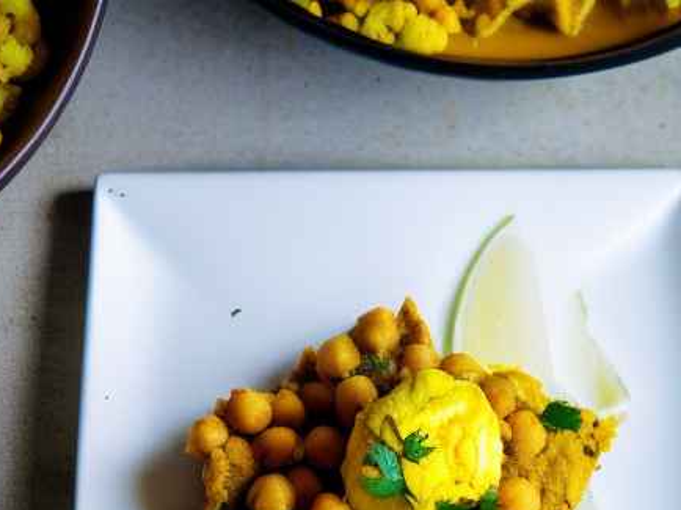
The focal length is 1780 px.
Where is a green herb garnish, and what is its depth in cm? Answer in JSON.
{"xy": [386, 471], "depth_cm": 38.9}
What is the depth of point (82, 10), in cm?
42.5
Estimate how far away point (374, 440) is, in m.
0.394
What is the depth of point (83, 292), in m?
0.464
